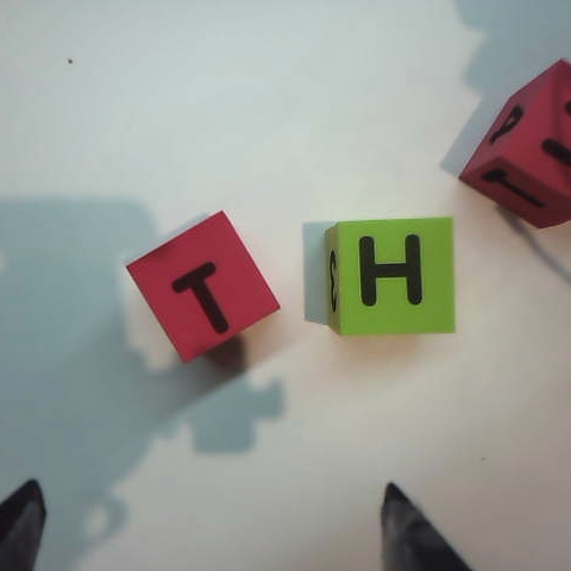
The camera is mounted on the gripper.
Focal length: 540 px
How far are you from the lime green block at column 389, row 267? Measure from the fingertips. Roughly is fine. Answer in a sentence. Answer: The separation between the fingertips and the lime green block at column 389, row 267 measures 0.16 metres.
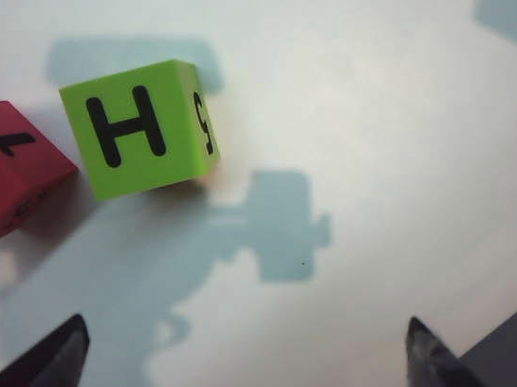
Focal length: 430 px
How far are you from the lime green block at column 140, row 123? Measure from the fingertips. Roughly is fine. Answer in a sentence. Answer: The separation between the fingertips and the lime green block at column 140, row 123 measures 0.12 metres.
